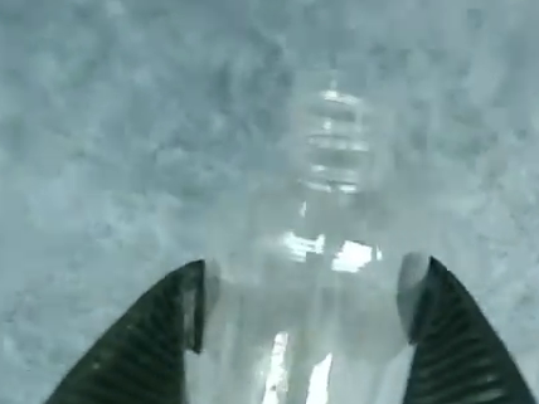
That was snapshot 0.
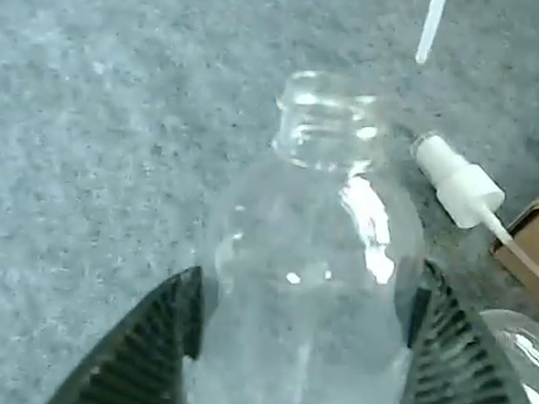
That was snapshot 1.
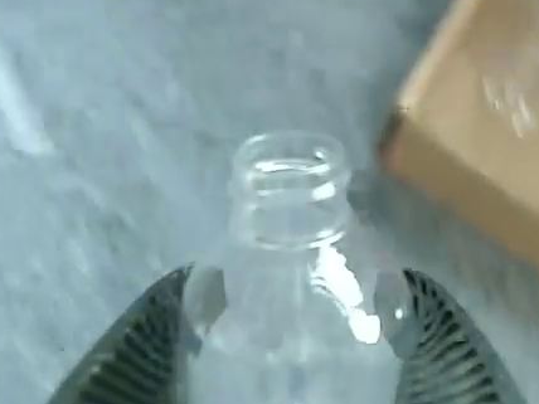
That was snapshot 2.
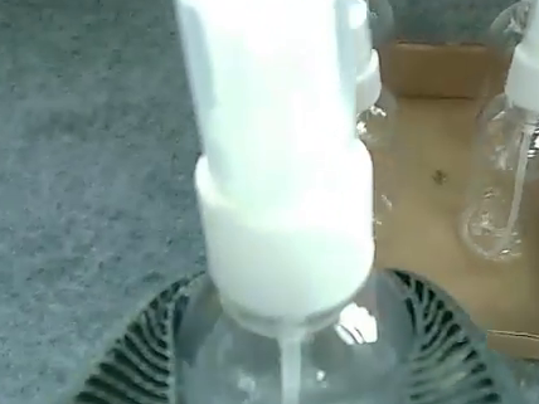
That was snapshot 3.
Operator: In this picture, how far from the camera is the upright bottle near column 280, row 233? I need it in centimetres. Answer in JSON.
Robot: {"answer_cm": 8.1}
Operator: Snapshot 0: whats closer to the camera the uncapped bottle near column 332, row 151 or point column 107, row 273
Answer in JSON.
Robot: {"answer": "uncapped bottle near column 332, row 151"}
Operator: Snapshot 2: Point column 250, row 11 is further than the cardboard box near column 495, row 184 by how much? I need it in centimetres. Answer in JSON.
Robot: {"answer_cm": 6.2}
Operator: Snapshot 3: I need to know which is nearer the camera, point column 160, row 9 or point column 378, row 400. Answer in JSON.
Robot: {"answer": "point column 378, row 400"}
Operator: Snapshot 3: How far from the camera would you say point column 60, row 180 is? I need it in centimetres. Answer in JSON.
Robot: {"answer_cm": 35.2}
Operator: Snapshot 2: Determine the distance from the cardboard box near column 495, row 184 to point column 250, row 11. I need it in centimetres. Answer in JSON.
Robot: {"answer_cm": 13.4}
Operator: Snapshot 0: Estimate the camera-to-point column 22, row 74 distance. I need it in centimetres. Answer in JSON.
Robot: {"answer_cm": 12.6}
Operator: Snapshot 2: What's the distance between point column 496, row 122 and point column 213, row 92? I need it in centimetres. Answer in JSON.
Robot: {"answer_cm": 12.5}
